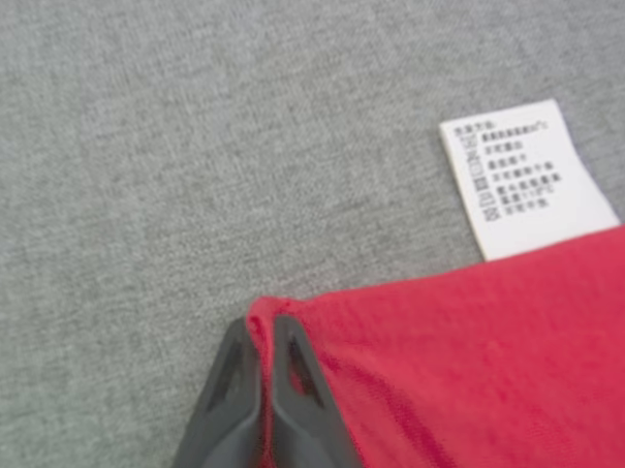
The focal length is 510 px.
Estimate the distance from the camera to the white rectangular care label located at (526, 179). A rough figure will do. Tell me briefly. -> Around 10 cm.
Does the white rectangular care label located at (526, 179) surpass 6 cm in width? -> No
